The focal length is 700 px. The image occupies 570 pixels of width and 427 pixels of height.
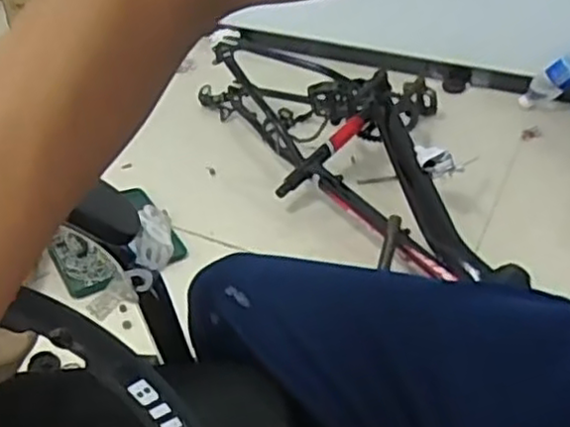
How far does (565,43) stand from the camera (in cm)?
171.0

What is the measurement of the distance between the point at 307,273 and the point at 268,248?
38.47 inches

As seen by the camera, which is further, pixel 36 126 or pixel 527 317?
pixel 527 317

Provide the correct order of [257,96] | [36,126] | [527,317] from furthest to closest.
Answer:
[257,96] → [527,317] → [36,126]

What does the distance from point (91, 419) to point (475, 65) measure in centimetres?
146.4

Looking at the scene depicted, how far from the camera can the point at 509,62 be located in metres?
1.73

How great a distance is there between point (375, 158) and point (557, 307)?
104.2 centimetres

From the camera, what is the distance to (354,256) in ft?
5.61

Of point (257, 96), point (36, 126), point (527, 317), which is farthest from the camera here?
point (257, 96)

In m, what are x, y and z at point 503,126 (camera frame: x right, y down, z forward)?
(0.496, -0.203, 1.723)

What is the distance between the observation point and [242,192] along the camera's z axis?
1.72m

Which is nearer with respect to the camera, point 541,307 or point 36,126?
point 36,126

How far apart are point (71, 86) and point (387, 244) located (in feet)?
3.34

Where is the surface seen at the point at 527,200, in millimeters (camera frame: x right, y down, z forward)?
(487, -26, 1525)

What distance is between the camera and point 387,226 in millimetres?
1275

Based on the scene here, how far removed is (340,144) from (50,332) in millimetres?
1087

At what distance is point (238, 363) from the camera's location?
1.902 feet

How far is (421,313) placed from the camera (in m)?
0.57

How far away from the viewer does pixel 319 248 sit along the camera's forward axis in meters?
1.69

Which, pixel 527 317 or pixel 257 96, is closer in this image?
pixel 527 317

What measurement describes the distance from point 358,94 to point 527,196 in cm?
40.7

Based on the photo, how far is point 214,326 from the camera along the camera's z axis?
583 mm

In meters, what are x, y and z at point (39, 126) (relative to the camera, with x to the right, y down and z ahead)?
(-0.091, -0.032, 0.246)
